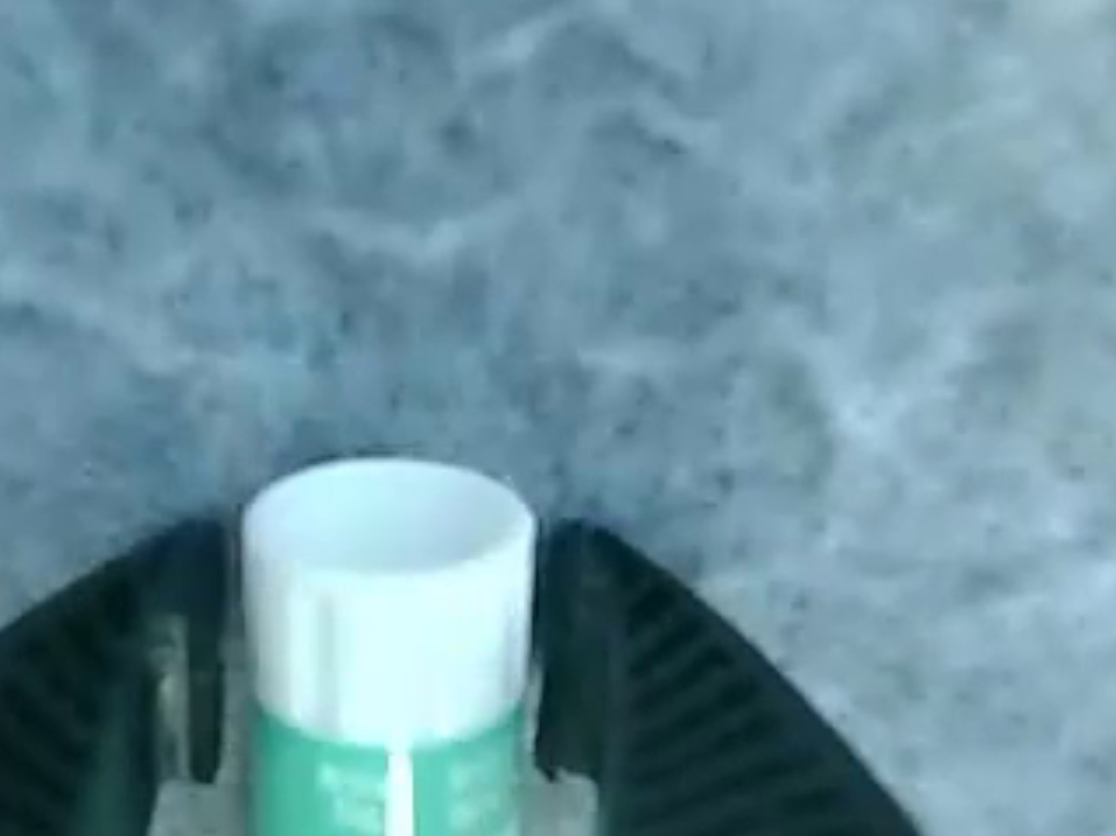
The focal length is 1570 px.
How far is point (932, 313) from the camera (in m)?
0.113
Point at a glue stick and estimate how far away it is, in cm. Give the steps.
Position in the image: (390, 568)
Opposite edges: (257, 788), (516, 788)
Apparent span = 516 - 257 = 259 px
Physical span: about 1.8 cm
Distance = focal length * physical span / apparent span = 1570 * 1.8 / 259 = 10.9 cm
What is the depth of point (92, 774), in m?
0.099
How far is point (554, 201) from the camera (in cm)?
11.1
